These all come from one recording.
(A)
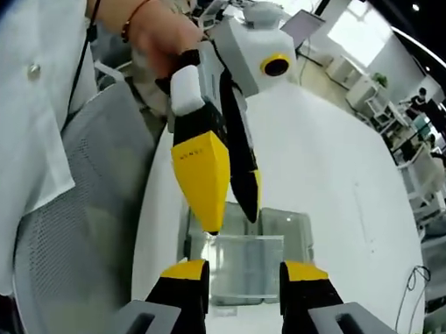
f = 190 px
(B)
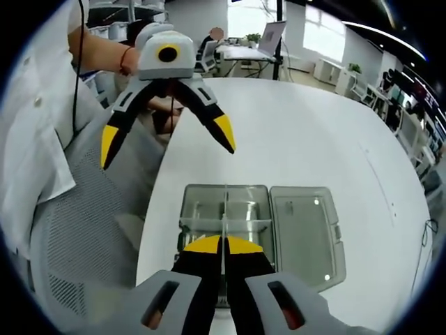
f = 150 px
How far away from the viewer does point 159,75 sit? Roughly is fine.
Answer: roughly 151 mm
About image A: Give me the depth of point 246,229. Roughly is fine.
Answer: roughly 314 mm
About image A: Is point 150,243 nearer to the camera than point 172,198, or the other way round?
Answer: point 150,243
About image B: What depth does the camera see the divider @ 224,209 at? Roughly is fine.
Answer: roughly 224 mm
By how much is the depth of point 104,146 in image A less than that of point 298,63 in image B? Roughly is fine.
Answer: 3006 mm
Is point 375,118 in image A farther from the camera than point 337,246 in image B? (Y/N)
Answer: Y
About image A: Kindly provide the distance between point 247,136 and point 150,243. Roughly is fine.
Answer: roughly 219 mm
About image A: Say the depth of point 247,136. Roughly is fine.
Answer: roughly 185 mm
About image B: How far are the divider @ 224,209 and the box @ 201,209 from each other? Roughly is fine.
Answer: roughly 37 mm
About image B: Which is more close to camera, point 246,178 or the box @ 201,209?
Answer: the box @ 201,209
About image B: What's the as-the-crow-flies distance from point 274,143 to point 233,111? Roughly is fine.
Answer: roughly 162 mm
